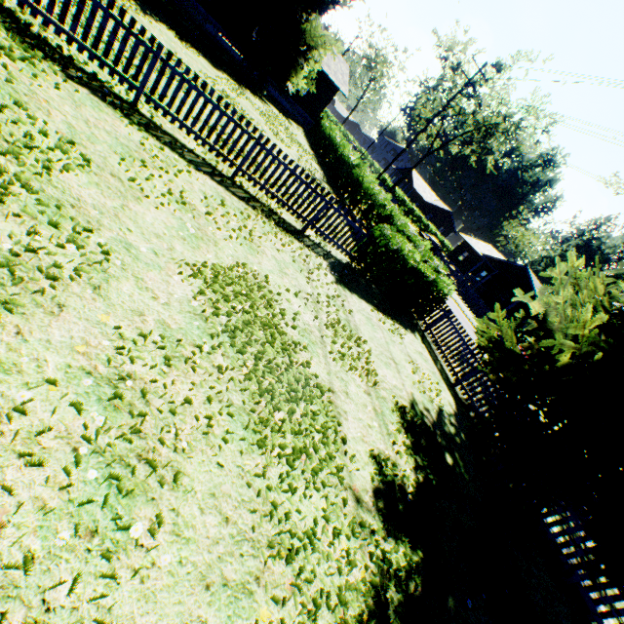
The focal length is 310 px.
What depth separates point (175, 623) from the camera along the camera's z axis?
214 cm

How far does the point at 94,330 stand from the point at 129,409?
2.89 feet

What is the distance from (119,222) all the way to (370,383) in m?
5.09

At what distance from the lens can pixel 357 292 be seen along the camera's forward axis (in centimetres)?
950

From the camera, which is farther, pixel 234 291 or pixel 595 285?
pixel 595 285

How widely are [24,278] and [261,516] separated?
124 inches

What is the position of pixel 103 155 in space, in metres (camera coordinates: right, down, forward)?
(-3.32, -2.50, 4.98)

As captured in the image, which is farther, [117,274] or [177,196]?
[177,196]

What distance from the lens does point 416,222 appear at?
188 feet

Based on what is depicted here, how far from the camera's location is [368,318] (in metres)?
8.73

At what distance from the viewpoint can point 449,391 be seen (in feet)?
31.7

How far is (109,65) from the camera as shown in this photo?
6480 mm

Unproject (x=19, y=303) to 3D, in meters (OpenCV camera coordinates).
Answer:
(-2.52, -0.07, 2.69)

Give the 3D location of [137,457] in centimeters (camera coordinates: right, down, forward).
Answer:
(-146, 122, 261)

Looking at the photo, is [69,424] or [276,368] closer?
[69,424]

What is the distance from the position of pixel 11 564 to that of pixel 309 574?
2.35m

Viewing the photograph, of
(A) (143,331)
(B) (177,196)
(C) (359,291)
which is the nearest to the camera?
(A) (143,331)

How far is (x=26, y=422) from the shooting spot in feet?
7.43

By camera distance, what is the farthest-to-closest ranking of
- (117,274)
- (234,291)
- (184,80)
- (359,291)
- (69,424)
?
(359,291) > (184,80) > (234,291) > (117,274) > (69,424)

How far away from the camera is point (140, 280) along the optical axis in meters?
3.87

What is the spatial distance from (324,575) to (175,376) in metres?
2.50

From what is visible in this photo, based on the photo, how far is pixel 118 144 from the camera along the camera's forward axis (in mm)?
5480

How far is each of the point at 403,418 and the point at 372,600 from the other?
341 centimetres
